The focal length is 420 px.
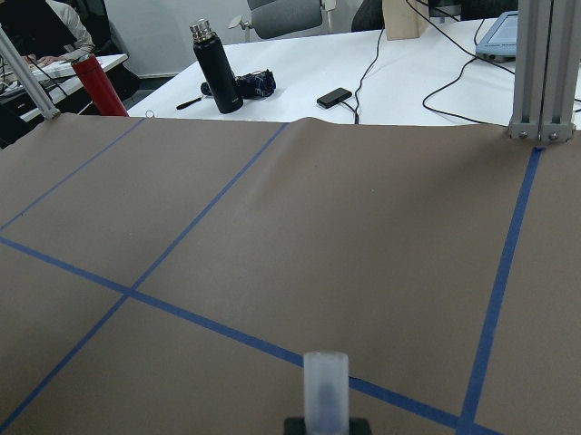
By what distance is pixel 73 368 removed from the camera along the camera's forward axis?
0.46 meters

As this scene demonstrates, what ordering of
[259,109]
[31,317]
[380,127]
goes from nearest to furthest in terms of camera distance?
[31,317], [380,127], [259,109]

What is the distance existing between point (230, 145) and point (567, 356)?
1.912 feet

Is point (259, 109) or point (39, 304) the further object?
point (259, 109)

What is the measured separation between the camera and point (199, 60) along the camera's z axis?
1.04m

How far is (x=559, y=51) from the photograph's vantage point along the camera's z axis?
442 mm

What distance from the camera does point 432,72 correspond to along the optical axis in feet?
3.18

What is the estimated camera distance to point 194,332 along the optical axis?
450mm

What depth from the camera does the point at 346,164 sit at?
23.68 inches

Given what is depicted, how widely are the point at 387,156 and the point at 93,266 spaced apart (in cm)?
44.2

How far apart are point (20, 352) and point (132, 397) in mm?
193

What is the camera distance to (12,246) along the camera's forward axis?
0.70m

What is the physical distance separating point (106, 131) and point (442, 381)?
90.2cm

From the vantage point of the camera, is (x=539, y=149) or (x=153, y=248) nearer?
(x=539, y=149)

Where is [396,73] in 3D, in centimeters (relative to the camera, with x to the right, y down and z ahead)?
(25.6, -34.5, 101.4)

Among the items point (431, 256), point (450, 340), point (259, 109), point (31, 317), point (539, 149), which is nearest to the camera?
point (450, 340)

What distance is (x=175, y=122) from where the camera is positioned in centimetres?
89.5

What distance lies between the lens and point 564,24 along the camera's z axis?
1.390ft

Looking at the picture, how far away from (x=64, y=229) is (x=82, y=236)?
0.06 metres

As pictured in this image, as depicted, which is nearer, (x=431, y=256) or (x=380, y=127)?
(x=431, y=256)

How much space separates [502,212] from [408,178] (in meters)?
0.12

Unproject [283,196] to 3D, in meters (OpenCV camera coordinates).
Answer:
(-0.010, -0.028, 0.587)

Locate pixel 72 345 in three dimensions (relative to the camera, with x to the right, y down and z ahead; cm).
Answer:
(-25.4, 15.1, 48.5)
